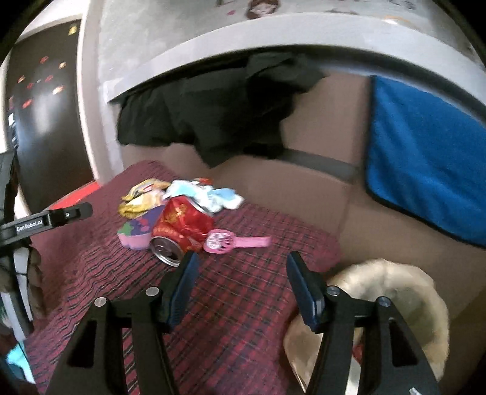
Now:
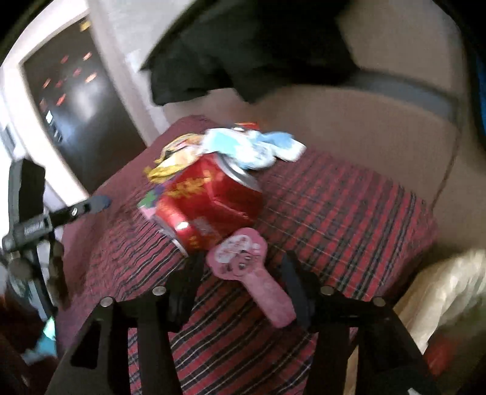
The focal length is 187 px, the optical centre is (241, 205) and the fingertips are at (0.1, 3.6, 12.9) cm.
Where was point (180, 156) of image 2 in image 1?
[147, 197]
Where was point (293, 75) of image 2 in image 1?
[244, 148]
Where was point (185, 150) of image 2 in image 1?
[151, 193]
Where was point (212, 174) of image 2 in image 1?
[183, 210]
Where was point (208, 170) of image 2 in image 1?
[179, 208]
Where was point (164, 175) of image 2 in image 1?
[134, 212]
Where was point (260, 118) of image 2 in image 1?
[212, 175]
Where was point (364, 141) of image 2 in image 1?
[286, 196]
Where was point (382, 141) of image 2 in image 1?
[298, 196]
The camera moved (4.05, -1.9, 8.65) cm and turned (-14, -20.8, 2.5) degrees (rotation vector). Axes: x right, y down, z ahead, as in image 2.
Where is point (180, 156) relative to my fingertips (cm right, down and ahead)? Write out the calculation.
In image 1: (147, 197)
Lens distortion: too large to triangulate
Depth ≈ 28.8 cm
Right of the camera ≈ -10.0 cm
Down from the camera ≈ -8.2 cm
From the fingertips = (right, down, depth) - fingertips = (-10.0, -8.2, 28.8) - (0.1, 3.6, 12.9) = (-10.1, -11.8, 15.9) cm
Between the fingers? no
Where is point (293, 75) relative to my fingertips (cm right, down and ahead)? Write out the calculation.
In image 1: (244, 148)
Lens distortion: too large to triangulate
Depth ≈ 16.0 cm
Right of the camera ≈ 5.5 cm
Down from the camera ≈ -14.0 cm
From the fingertips = (right, down, depth) - fingertips = (5.5, -14.0, 16.0) - (0.1, 3.6, 12.9) = (5.4, -17.6, 3.1) cm
Between the fingers? no
